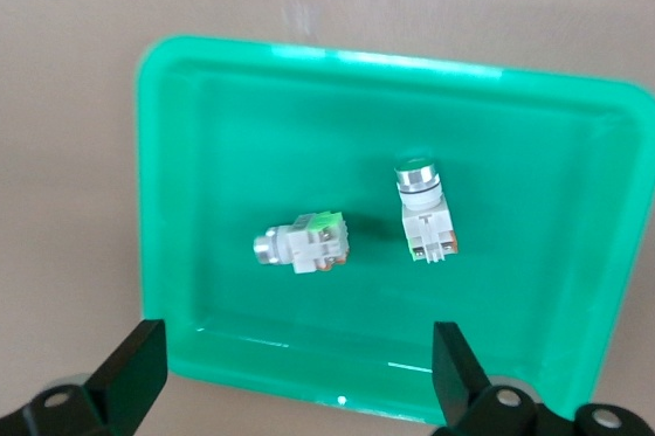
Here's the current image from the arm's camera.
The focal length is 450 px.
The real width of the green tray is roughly 34.8cm.
